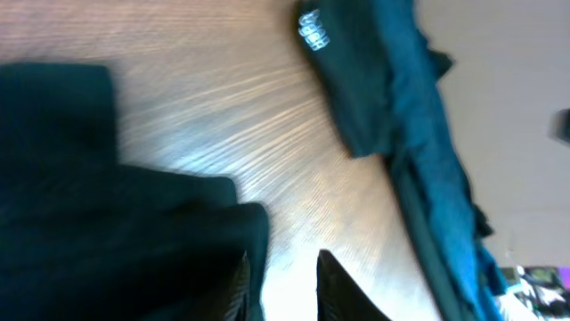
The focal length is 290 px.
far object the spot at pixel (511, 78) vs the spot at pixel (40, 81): the spot at pixel (511, 78)
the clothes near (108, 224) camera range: 93 millimetres
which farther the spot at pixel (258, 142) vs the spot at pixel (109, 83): the spot at pixel (258, 142)
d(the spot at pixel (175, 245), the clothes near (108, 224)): 24 millimetres
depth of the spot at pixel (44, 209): 82 millimetres
